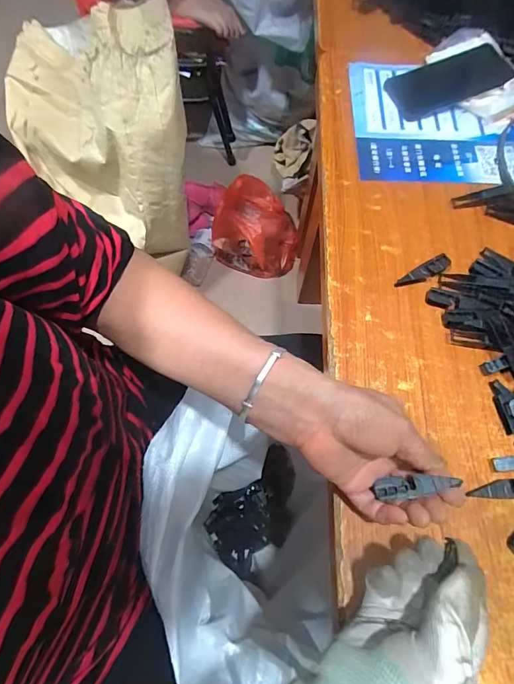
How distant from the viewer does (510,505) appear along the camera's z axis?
14.08 inches

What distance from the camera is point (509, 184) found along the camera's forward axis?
0.473 metres

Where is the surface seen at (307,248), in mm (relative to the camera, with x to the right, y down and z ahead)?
(130, -239, 1007)

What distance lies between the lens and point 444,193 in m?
0.473

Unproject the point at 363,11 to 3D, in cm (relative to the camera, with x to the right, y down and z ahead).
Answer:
(16.9, -52.6, 61.1)

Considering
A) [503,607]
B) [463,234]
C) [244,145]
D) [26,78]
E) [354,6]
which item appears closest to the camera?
[503,607]

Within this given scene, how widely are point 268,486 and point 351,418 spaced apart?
66.2 cm

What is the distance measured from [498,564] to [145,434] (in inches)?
13.63

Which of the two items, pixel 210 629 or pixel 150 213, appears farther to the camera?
pixel 150 213

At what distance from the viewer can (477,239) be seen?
1.491 ft

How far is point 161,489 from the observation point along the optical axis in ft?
1.309

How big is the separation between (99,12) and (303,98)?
538 millimetres

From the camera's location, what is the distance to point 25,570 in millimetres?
227

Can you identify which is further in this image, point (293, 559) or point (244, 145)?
point (244, 145)

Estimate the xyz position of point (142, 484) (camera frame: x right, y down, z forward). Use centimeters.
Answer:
(-11.6, 14.4, 40.7)

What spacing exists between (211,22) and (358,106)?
57.2cm

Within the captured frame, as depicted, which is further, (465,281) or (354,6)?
(354,6)

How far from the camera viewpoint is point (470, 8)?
1.892ft

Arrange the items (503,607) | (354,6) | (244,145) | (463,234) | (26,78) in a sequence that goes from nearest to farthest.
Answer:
(503,607) → (463,234) → (354,6) → (26,78) → (244,145)

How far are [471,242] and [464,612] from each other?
14.31 inches

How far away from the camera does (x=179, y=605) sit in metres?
0.385

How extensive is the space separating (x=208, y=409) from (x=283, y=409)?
17.7cm

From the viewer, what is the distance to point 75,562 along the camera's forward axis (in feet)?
0.890
